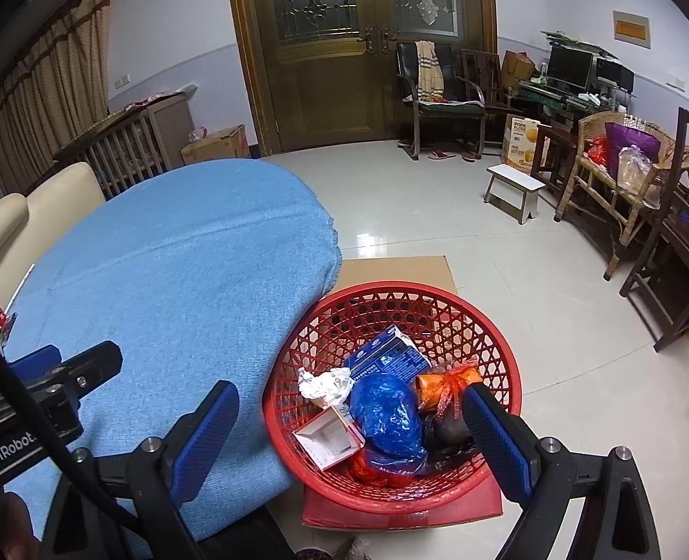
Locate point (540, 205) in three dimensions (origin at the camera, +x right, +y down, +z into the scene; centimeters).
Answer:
(124.1, -49.8, 152.2)

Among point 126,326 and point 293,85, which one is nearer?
point 126,326

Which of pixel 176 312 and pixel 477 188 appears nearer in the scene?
pixel 176 312

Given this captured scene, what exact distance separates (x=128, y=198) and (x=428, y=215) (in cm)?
134.7

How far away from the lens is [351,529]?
0.25m

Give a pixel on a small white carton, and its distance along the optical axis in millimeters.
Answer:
(329, 437), 244 millimeters

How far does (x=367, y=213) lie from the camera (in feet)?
5.07

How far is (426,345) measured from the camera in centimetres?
36.1

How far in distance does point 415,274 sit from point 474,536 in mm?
678

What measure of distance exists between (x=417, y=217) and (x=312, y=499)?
1.41m

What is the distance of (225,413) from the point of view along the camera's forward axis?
94 millimetres

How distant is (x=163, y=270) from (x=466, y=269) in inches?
43.86

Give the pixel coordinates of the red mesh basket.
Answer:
(500,339)

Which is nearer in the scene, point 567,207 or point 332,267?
point 332,267

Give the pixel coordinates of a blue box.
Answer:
[385,352]

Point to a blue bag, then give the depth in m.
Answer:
(385, 415), 0.249 m

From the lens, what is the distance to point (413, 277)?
52.4 centimetres

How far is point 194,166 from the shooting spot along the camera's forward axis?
66.5 cm

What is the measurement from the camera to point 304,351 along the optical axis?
31.5 cm

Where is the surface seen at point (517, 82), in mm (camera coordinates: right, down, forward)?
(1488, -1755, 1789)

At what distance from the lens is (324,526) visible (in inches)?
9.89
